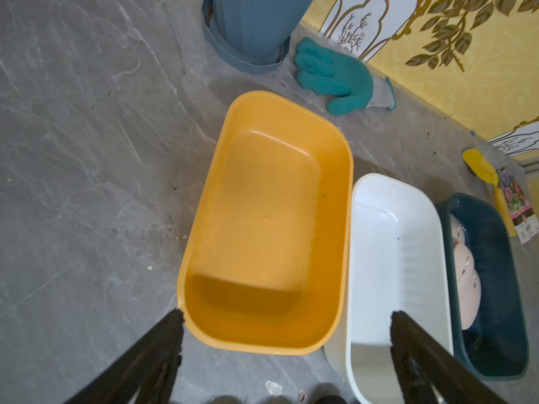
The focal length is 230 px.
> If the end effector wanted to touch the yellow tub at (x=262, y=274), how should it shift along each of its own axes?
left by 2.5 centimetres, down by 11.2 centimetres, forward by 14.0 centimetres
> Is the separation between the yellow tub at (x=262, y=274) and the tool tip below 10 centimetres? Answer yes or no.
no
